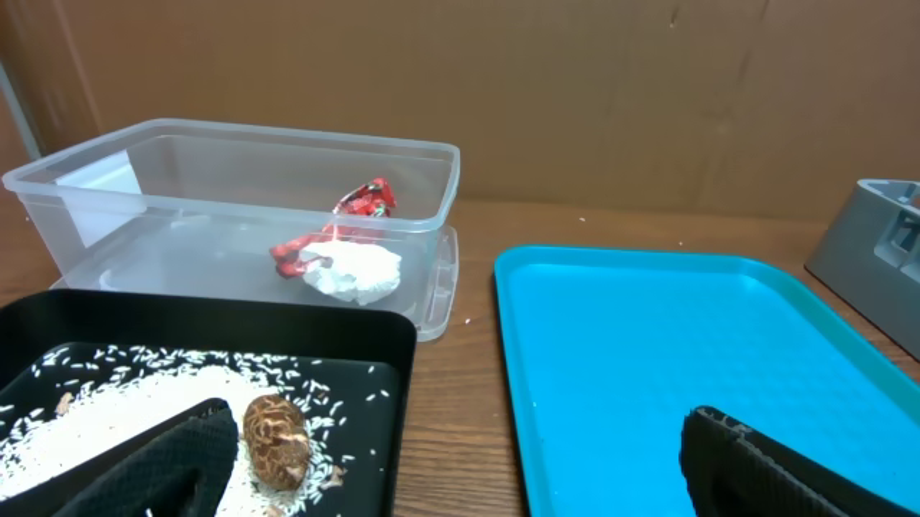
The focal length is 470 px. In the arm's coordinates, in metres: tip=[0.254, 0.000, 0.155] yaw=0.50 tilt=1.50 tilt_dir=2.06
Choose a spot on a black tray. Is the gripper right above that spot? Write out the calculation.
Black tray: pixel (65, 316)
Where the gripper would land: below the picture
Gap right in the picture ≈ -0.265 m
Gap up in the picture ≈ 0.194 m
Picture right, in the arm's axes = (cos(yaw), sin(yaw)) = (cos(0.50), sin(0.50)) = (0.878, 0.479)
Picture up, in the arm's axes = (-sin(yaw), cos(yaw)) = (-0.479, 0.878)
Move = gap right · picture right + gap up · picture up = -0.265 · (0.878, 0.479) + 0.194 · (-0.479, 0.878) = (-0.326, 0.043) m
Goal = tip + move = (0.254, 0.000) + (-0.326, 0.043) = (-0.072, 0.043) m
Distance to move = √((-0.326)² + 0.043²) = 0.329 m
Lined up (within 0.02 m)? 0.329 ≥ 0.02, so no
